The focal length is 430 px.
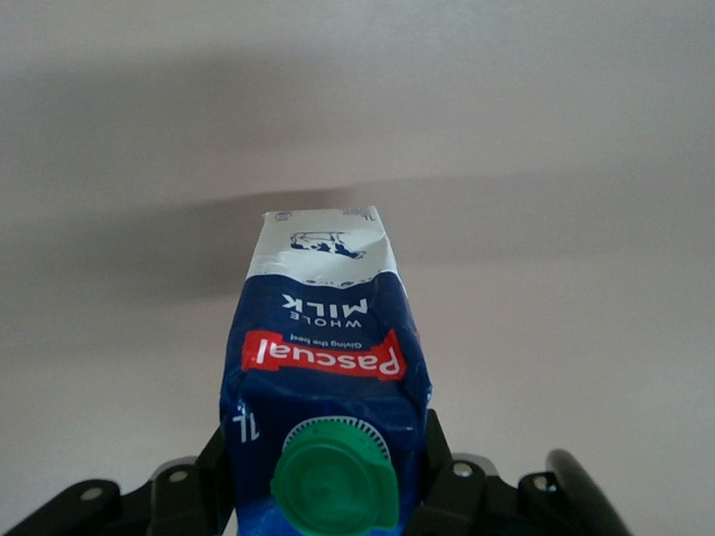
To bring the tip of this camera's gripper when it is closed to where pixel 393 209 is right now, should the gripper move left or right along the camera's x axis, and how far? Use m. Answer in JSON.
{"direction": "right", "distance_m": 0.039}

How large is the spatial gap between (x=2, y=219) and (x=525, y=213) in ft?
1.395

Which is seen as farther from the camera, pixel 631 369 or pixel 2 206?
pixel 631 369

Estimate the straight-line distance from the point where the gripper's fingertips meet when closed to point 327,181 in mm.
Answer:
224

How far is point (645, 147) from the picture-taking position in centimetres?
35.8

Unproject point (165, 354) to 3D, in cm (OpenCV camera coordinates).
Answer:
(-18.4, 8.0, 40.7)

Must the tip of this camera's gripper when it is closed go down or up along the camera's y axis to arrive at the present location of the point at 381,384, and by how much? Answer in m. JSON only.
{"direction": "up", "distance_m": 0.024}

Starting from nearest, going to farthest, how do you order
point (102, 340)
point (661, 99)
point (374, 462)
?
point (374, 462) → point (661, 99) → point (102, 340)

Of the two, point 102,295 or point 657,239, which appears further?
point 657,239

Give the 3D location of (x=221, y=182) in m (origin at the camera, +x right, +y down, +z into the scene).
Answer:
(-0.109, -0.068, 0.338)

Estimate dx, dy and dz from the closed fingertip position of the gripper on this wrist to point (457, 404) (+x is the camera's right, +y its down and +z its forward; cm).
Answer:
(11.8, 8.9, 31.1)

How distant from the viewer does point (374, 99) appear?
32.0cm

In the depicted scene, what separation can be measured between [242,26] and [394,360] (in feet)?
0.853

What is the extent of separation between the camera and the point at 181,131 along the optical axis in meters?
0.318

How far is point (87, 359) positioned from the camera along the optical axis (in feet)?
1.318

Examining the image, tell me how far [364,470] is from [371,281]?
0.303 ft

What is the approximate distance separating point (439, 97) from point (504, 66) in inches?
2.05

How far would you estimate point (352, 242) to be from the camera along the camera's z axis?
0.233 meters

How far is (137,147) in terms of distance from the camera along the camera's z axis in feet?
1.051

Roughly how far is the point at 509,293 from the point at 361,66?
24.3 centimetres

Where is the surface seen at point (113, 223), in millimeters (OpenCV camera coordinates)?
(-198, -37, 345)

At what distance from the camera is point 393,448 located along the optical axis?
12.4cm

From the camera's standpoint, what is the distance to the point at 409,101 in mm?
323

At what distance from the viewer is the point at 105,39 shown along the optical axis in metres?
0.287

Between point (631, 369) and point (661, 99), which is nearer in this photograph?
point (661, 99)

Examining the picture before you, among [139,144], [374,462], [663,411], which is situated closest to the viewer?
[374,462]

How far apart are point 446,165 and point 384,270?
177 millimetres
